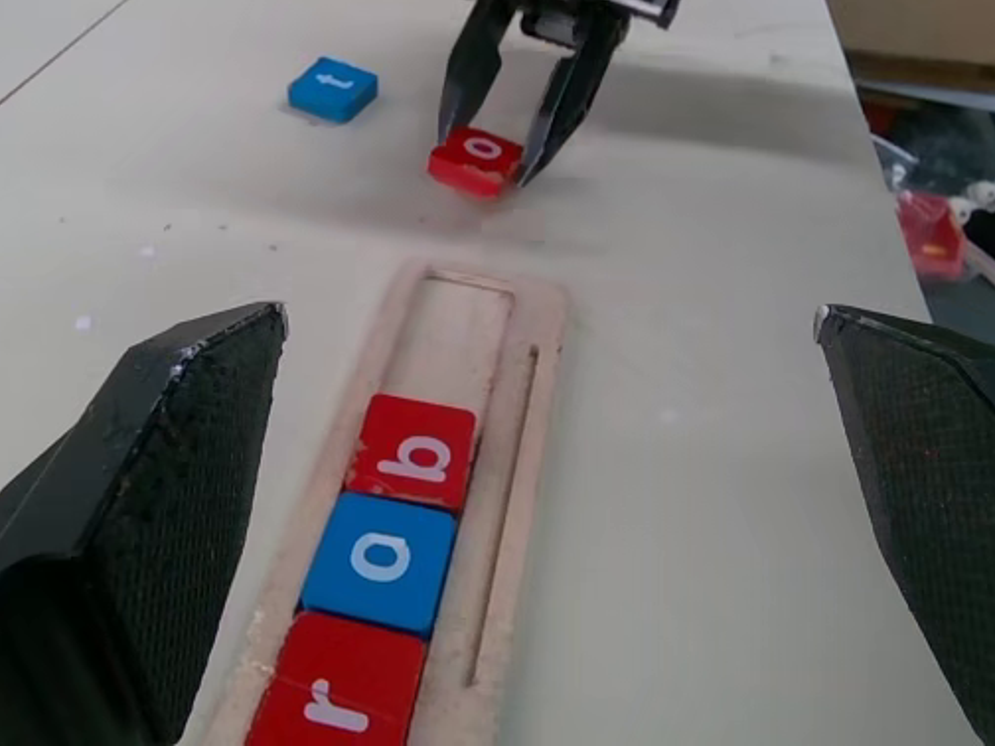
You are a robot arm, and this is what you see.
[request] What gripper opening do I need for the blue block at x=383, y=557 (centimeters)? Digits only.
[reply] 3
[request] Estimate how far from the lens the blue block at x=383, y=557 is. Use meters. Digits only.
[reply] 0.18
